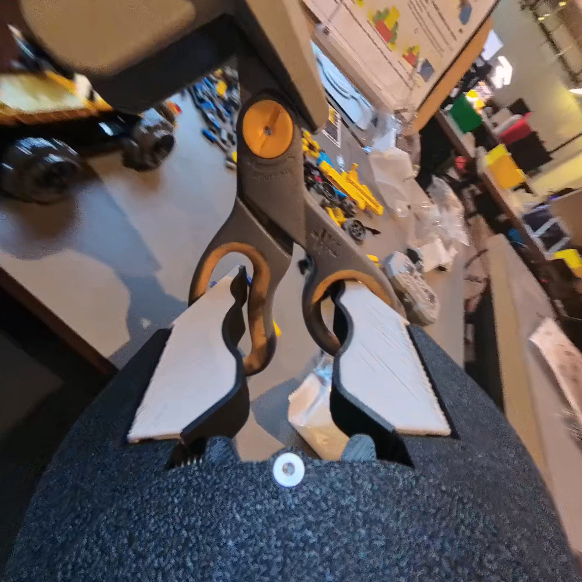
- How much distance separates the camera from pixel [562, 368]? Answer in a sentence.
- Pixel [562, 368] appears at a camera distance of 15.5 inches.
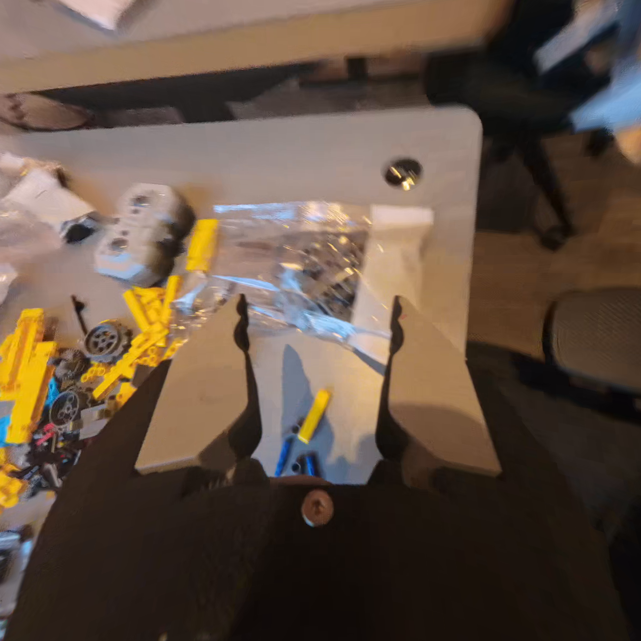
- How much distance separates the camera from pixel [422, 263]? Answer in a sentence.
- Pixel [422, 263] appears at a camera distance of 8.7 inches.
